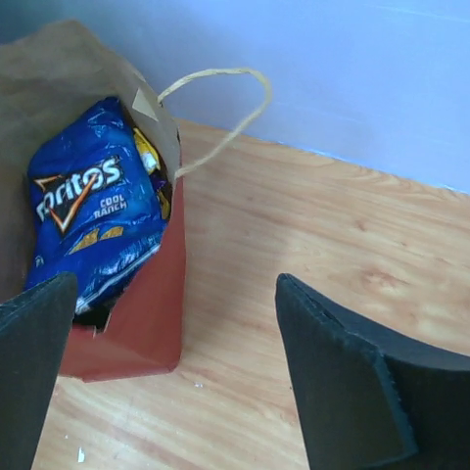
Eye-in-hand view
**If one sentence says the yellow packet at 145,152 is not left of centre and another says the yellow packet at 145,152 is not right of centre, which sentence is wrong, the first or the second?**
the first

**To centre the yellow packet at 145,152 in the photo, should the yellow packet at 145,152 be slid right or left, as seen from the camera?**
right

